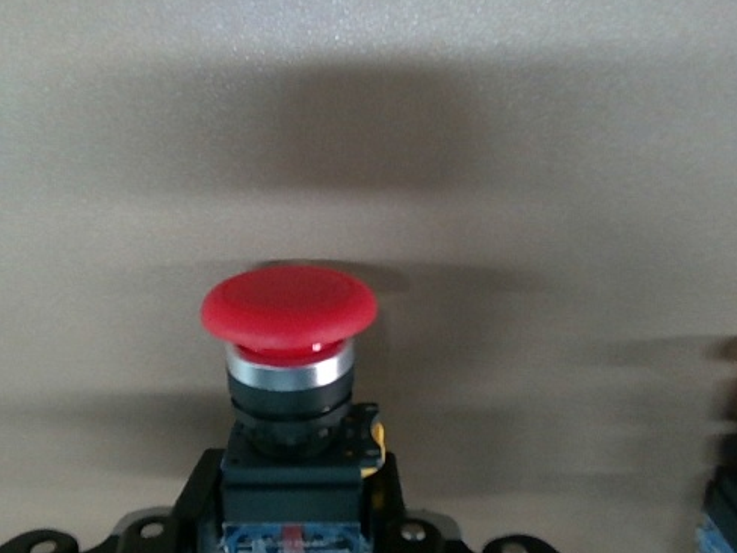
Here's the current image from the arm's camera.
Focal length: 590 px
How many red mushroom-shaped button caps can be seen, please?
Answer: There is one red mushroom-shaped button cap.
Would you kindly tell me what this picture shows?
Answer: The picture shows a red mushroom-head push button mounted on a dark base in front of a plain greyish surface.
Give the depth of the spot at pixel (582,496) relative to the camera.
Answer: Somewhere near 0.171 metres.
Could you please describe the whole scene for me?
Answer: A red mushroom-shaped push button with a silver collar sits on a dark base, which is held by a black bracket with holes in it. Behind it is a plain greyish-beige surface with several soft shadows across it. Part of another dark and blue object is just visible at the right edge.
